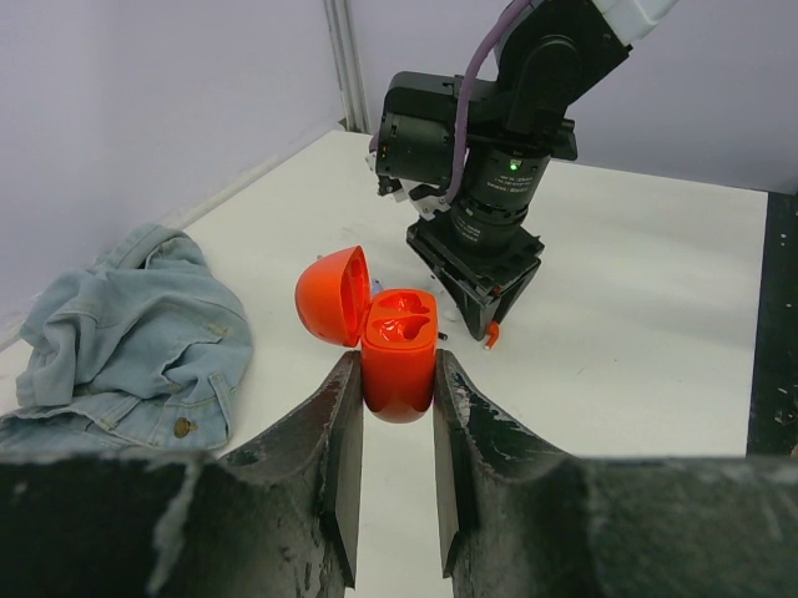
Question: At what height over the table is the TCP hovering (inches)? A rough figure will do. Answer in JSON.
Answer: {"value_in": 9}

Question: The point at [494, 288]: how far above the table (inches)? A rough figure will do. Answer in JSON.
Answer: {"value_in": 3}

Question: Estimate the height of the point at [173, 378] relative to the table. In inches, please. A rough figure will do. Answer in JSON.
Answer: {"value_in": 2}

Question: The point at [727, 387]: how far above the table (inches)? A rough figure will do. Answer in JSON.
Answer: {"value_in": 0}

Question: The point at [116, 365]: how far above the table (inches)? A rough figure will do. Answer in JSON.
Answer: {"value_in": 1}

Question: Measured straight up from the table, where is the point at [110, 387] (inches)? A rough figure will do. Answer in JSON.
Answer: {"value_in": 1}

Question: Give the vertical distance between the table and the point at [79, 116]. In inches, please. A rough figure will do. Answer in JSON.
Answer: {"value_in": 7}

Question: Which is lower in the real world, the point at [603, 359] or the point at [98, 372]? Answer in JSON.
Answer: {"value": "point at [603, 359]"}

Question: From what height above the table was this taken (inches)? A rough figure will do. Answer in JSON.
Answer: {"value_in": 14}

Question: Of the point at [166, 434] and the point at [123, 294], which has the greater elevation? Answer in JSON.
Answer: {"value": "point at [123, 294]"}

